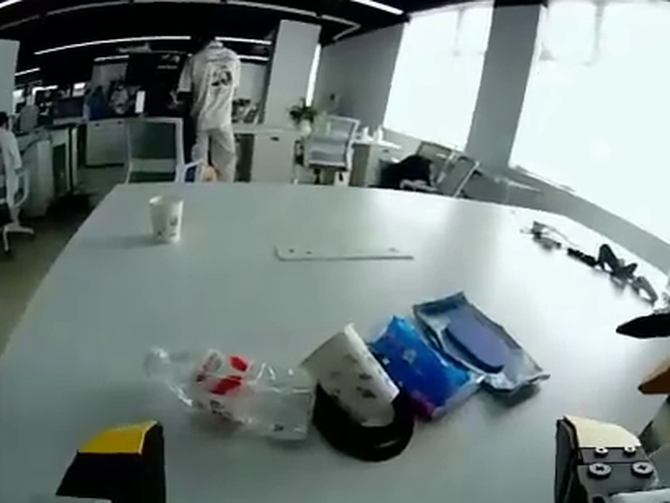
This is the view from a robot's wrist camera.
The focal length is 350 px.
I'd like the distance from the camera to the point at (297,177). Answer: 3.44m
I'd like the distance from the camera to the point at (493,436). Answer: 0.31m
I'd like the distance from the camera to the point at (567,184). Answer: 2.23m
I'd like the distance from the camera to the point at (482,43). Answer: 2.95m
